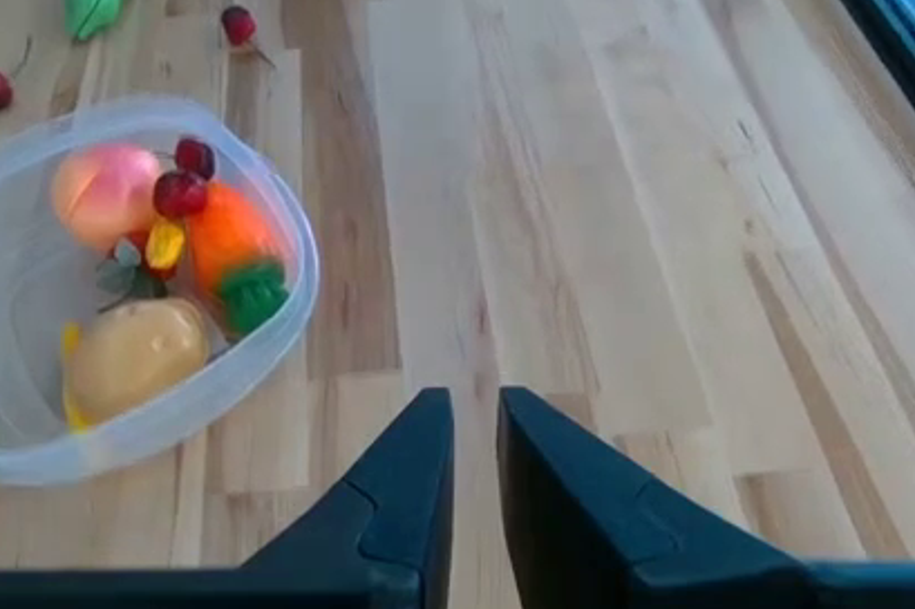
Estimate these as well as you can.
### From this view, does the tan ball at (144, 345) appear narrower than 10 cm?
Yes

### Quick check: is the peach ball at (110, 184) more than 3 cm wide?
Yes

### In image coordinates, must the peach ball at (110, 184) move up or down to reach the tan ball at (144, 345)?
down

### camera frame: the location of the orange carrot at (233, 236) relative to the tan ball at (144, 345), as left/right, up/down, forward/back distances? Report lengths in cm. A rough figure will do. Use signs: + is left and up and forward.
[-3, 5, 4]

